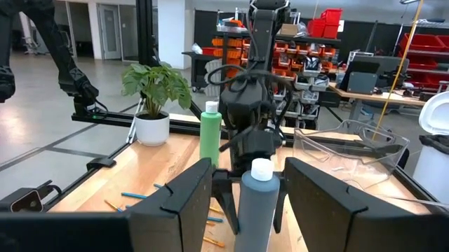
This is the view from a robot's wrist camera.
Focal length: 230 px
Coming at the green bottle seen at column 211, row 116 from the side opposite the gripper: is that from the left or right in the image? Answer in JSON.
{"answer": "left"}
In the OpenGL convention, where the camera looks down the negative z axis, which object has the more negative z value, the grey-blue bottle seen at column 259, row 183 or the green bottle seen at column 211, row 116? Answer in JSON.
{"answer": "the green bottle"}
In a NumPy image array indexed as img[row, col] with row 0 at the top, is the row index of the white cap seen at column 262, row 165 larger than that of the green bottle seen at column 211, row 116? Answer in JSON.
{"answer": "yes"}
